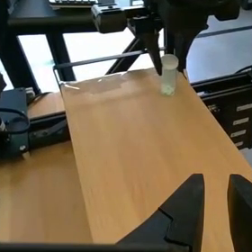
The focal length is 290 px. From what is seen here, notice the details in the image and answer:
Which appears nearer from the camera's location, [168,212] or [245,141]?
[168,212]

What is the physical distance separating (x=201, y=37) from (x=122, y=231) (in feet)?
8.87

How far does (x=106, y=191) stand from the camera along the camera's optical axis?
0.34m

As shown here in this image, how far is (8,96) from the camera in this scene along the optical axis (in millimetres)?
701

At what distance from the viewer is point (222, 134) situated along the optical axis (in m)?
0.38

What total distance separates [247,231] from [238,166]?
285mm

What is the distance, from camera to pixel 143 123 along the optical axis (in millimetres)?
416

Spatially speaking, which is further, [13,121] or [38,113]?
[38,113]

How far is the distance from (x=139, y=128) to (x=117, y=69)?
0.546 feet

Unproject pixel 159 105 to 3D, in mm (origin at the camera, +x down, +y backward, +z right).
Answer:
(-32, -443, 52)

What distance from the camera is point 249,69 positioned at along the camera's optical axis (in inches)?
28.06

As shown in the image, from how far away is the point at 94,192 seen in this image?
1.112ft

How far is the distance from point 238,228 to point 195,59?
8.157 ft

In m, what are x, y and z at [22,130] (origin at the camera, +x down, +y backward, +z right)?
(0.010, -0.611, -0.192)

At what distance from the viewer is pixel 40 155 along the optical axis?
60.3 centimetres

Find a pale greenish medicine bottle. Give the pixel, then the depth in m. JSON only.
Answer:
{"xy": [168, 75], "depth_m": 0.426}

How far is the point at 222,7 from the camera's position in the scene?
36.1 centimetres

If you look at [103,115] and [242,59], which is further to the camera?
[242,59]
